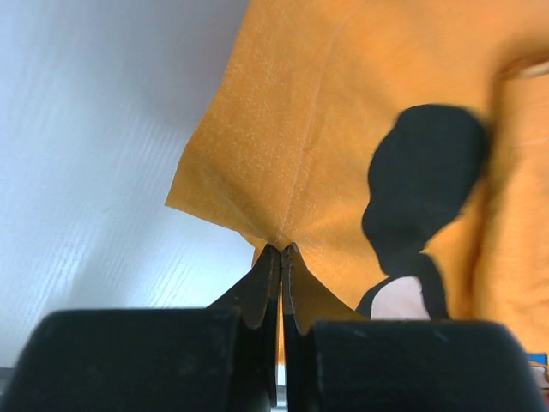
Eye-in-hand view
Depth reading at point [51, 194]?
It's about 7.8 in away.
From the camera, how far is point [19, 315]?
Its depth is about 9.3 in.
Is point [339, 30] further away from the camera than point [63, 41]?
yes
